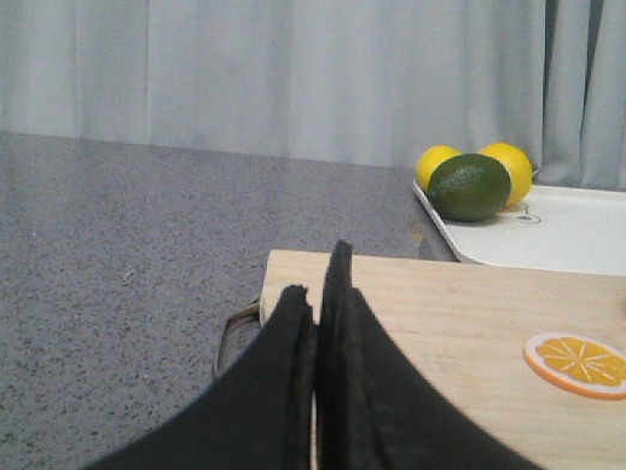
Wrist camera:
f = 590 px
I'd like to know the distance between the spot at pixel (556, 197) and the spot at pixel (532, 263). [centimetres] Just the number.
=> 25.0
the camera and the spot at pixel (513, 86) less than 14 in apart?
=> No
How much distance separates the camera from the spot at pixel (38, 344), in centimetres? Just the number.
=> 31.9
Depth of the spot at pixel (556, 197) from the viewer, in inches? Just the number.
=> 27.5
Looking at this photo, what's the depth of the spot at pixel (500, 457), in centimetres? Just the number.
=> 6.6
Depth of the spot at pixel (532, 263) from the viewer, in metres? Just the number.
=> 0.485
